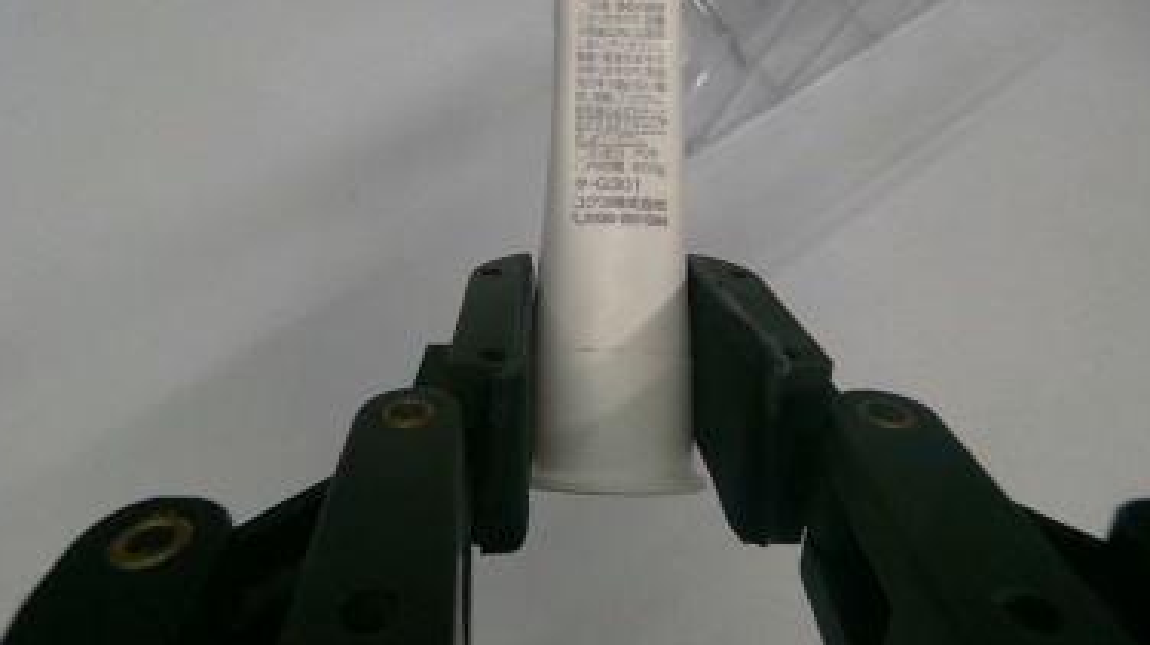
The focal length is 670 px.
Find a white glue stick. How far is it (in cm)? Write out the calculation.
Position in the image: (616, 227)
Edges: (545, 217), (683, 217)
Size in pixels = 683 − 545 = 138 px
True size ≈ 2.0 cm
Depth = focal length × true size ÷ size in pixels = 670 × 2.0 ÷ 138 = 9.7 cm
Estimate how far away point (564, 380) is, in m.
0.096
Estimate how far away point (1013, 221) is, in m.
0.209
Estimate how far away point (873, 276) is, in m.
0.199
